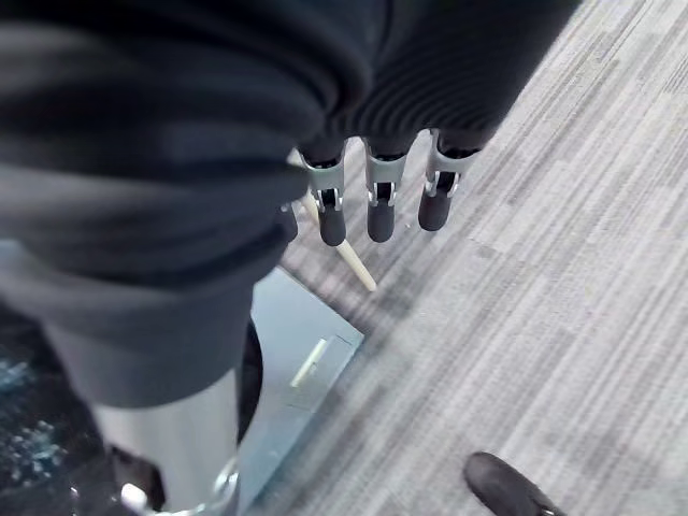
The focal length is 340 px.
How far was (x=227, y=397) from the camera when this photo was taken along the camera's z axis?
79 millimetres

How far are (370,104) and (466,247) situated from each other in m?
0.615

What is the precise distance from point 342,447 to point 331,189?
528mm

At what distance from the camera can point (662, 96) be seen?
61.8cm

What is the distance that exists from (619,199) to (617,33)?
45.2cm

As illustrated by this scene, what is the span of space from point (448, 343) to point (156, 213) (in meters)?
0.585

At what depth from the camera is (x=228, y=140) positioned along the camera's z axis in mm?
55

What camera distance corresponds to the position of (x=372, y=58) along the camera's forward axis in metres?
0.062

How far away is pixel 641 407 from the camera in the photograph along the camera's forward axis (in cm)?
45.2

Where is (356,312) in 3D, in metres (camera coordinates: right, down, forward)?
(0.057, 0.074, 0.673)

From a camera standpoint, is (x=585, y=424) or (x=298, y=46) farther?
(x=585, y=424)

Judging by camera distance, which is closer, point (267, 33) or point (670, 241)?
point (267, 33)

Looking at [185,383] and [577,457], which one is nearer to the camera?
[185,383]

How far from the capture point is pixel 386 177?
5.84 inches

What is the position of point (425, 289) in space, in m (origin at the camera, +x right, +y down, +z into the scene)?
(0.182, 0.027, 0.634)

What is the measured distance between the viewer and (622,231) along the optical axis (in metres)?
0.549

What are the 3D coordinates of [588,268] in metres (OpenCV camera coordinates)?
(0.417, -0.012, 0.546)

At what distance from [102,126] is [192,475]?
74 millimetres

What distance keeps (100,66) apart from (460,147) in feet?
0.318

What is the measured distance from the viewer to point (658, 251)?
520mm

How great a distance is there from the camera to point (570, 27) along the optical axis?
2.606 ft

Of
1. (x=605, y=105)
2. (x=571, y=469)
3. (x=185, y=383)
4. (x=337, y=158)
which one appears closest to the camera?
(x=185, y=383)

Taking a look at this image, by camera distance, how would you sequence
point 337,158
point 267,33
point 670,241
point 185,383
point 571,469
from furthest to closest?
1. point 670,241
2. point 571,469
3. point 337,158
4. point 185,383
5. point 267,33
